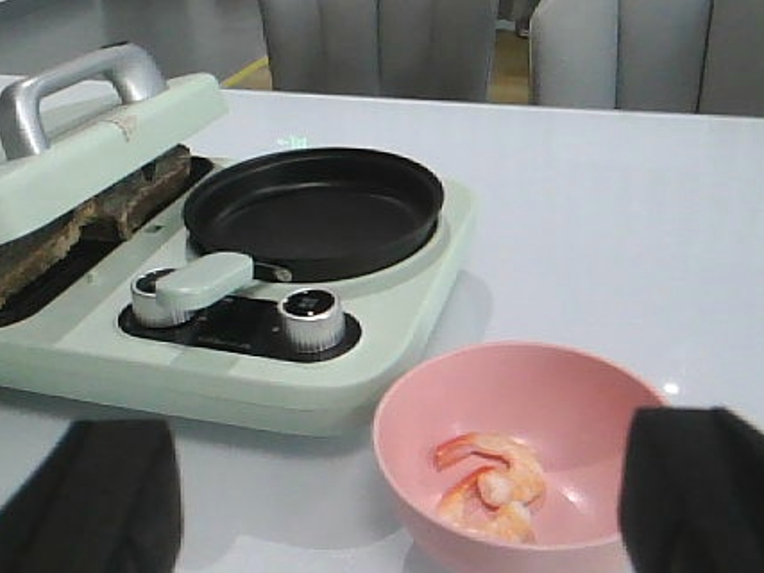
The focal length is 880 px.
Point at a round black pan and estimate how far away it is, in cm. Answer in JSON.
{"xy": [319, 213], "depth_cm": 58.7}
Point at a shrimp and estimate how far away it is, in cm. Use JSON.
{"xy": [514, 482], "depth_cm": 40.7}
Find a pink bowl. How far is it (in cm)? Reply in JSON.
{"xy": [553, 396], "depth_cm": 43.0}
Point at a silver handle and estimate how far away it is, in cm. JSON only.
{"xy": [124, 65], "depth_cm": 54.9}
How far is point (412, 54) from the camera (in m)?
1.855
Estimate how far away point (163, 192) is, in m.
0.604
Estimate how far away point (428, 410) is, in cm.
42.1
